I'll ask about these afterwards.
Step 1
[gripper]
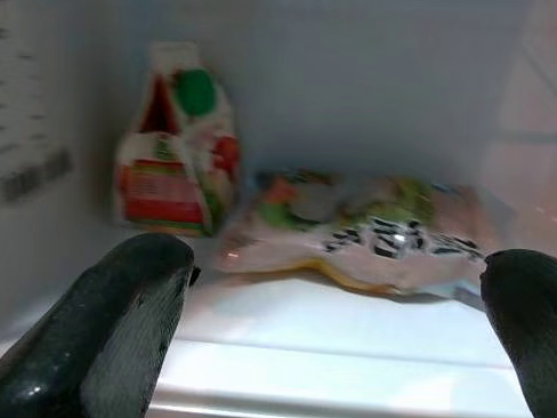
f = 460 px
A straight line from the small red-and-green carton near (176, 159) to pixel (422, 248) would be 17 centimeters long.
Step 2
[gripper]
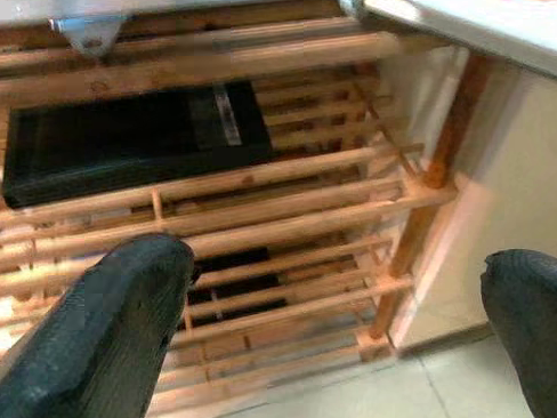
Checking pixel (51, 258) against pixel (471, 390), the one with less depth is pixel (51, 258).
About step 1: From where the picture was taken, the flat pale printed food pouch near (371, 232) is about 28 centimeters away.
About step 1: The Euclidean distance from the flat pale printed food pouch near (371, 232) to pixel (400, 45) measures 14 centimeters.
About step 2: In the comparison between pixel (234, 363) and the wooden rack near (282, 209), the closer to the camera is the wooden rack near (282, 209).
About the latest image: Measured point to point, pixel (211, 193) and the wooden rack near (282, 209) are 8 centimeters apart.
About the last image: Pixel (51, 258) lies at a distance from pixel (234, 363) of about 46 centimeters.
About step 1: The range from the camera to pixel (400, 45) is 32 centimeters.
